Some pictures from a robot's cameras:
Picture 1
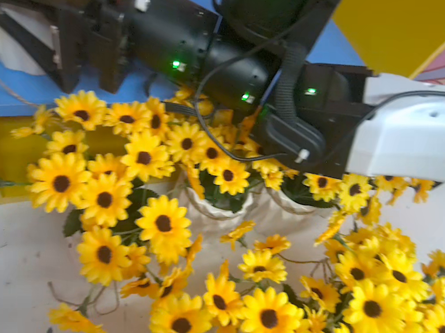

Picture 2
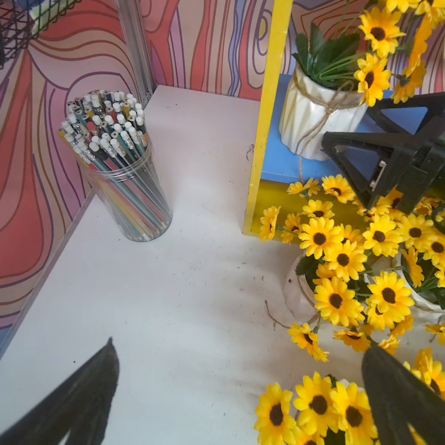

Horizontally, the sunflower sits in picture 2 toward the right.
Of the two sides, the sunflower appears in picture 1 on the left.
